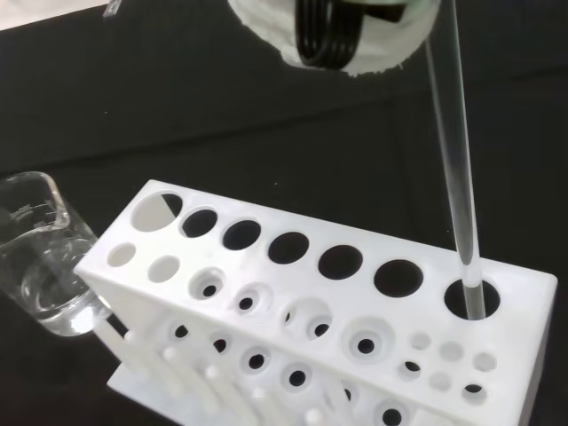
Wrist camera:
Of point <524, 342> and point <307, 127>, the camera is closer to point <524, 342>.
The difference in camera distance, point <53, 375> minus the white test tube rack at <337, 311>, is 12.8 cm.
Between point <38, 32> and point <449, 398>, the one lying at greater depth is point <38, 32>.
From the lens, point <15, 65> is about 70.4 cm away.
